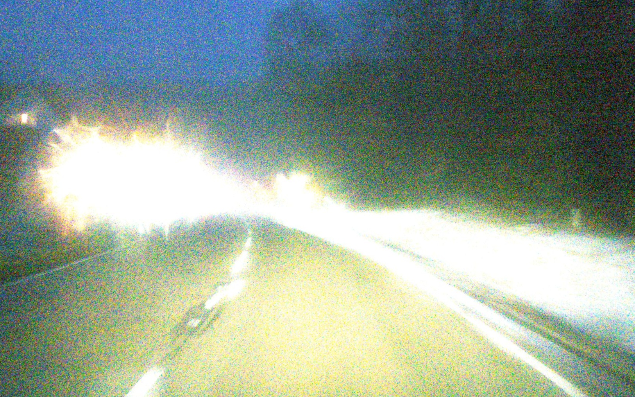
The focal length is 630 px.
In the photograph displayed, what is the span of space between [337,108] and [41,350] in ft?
145

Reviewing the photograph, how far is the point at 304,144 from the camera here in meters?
57.3

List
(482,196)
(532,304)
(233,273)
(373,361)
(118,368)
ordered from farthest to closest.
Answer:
1. (482,196)
2. (233,273)
3. (532,304)
4. (373,361)
5. (118,368)

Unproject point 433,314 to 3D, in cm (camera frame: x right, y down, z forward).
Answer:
(157, 151, 854)

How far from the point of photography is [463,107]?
28.4 metres

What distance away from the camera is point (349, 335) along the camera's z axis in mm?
7315

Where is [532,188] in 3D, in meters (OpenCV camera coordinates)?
(6.50, -0.28, 18.96)

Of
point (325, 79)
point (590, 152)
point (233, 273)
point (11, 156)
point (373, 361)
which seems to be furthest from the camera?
point (11, 156)

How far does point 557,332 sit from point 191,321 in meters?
4.34

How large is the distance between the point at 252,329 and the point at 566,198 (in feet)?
51.0

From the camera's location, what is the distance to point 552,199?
18.0 metres

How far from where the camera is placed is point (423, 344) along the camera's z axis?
22.2 ft

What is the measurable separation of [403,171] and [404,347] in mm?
33863

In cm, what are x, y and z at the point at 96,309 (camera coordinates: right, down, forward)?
(-303, 145, 872)

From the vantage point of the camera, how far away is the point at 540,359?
623 cm

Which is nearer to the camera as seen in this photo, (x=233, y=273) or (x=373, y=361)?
(x=373, y=361)

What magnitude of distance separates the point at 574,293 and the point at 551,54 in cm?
1088

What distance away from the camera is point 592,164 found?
1565cm

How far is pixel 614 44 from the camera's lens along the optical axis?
634 inches

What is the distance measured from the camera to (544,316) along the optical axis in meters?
8.67

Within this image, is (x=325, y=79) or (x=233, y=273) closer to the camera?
(x=233, y=273)

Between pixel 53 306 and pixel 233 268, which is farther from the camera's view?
pixel 233 268

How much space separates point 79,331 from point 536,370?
16.2 ft
